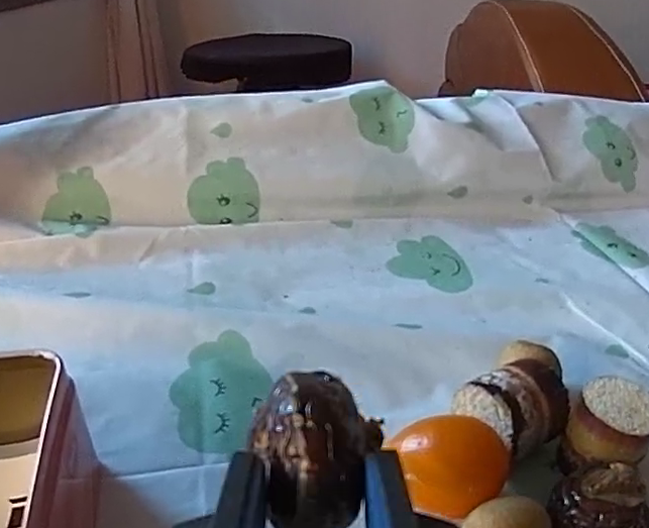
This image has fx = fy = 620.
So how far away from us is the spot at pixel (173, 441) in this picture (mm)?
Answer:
214 mm
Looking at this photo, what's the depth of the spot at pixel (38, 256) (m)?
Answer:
0.324 m
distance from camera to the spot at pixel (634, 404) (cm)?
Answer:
19.3 cm
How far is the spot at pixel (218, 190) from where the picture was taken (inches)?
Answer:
14.7 in
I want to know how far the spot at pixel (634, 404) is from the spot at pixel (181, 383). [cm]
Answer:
17.4 cm
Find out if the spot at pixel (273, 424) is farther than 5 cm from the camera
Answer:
yes
